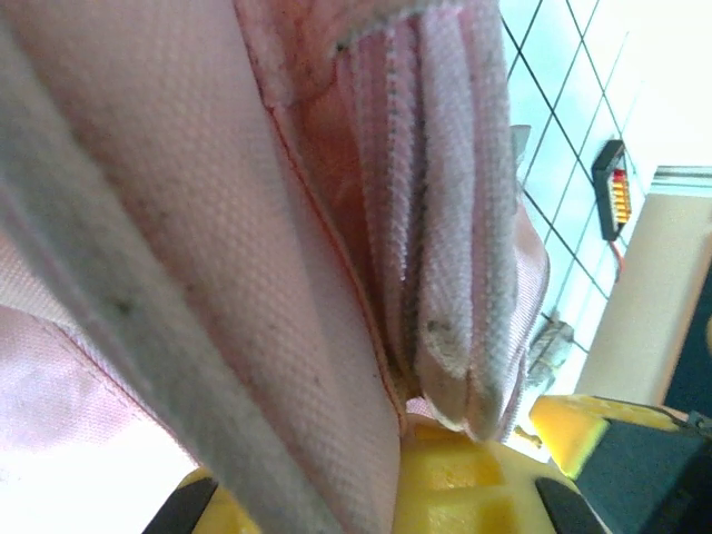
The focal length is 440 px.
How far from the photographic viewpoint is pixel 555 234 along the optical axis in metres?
0.578

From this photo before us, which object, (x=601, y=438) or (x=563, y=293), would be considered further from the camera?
(x=563, y=293)

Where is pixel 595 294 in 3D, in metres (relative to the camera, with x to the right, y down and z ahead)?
(0.398, 0.040, 0.719)

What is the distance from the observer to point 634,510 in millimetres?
196

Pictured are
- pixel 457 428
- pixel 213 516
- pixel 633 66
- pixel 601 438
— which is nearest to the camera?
pixel 213 516

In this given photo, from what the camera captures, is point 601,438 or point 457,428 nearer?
point 457,428

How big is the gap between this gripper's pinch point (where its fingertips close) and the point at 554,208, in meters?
0.543

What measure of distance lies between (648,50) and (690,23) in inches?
2.35

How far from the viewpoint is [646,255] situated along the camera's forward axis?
0.811 m

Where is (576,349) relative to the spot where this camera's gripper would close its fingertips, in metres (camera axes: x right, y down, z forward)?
(0.362, 0.097, 0.620)

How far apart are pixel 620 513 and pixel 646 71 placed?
68.3 cm

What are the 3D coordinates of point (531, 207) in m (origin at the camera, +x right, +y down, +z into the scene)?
(0.210, -0.073, 0.519)

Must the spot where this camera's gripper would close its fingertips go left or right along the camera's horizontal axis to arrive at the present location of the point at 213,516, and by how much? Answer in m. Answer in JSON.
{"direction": "left", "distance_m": 0.019}

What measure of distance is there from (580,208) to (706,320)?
33.7cm

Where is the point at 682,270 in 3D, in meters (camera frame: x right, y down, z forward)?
(0.580, 0.002, 0.769)

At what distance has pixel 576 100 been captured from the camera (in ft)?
1.771

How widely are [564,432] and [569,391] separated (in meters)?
0.584

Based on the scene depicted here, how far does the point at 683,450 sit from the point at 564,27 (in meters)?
0.466

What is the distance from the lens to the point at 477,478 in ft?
0.211

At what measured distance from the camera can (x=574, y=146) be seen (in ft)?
1.841

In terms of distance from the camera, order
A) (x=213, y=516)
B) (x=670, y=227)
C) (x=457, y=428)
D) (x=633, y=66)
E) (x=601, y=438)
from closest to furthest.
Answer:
(x=213, y=516), (x=457, y=428), (x=601, y=438), (x=633, y=66), (x=670, y=227)

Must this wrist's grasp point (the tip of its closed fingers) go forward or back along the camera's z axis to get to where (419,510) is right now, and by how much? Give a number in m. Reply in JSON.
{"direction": "back", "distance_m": 0.036}

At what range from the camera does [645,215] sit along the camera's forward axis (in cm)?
84.0

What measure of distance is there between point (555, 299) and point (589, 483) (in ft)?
1.490

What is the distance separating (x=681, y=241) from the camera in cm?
78.7

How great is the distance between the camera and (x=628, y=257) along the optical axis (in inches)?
32.61

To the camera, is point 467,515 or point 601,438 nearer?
point 467,515
